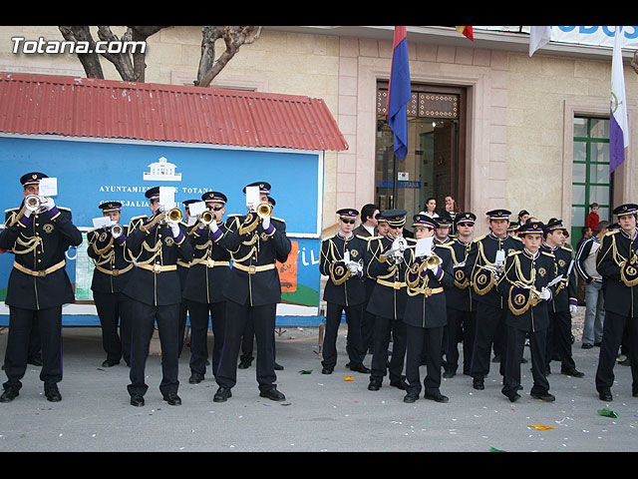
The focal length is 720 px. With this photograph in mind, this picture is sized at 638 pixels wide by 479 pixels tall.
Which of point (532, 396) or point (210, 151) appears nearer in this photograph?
point (532, 396)

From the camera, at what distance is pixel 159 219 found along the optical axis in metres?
7.17

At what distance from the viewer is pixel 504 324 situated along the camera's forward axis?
8.80 meters

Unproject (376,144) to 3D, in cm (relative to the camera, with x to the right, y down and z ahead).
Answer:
(131, -217, 1652)

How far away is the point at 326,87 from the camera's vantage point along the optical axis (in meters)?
16.0

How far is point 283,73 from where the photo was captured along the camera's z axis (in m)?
15.8

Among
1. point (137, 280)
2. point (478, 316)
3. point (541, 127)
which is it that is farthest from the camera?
point (541, 127)

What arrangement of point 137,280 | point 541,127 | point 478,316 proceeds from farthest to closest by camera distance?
point 541,127
point 478,316
point 137,280

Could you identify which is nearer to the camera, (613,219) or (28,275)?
(28,275)

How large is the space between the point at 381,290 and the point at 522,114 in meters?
10.2

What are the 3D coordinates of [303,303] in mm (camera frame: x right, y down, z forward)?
(-214, 889, 10023)

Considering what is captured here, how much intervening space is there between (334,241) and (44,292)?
365cm

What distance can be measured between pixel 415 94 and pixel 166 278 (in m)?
10.9

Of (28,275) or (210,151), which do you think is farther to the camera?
(210,151)

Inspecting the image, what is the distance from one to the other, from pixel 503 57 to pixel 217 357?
11.4 meters

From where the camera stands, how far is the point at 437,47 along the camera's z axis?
16.6 metres

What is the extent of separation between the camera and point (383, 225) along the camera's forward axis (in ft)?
30.9

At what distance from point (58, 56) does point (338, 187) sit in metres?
6.37

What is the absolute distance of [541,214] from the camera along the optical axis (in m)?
17.4

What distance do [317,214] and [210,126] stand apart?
6.24 feet

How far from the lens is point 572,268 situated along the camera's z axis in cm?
1023

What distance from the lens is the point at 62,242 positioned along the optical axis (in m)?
7.66

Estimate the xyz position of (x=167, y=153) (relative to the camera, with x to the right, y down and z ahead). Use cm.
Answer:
(-201, -115, 966)
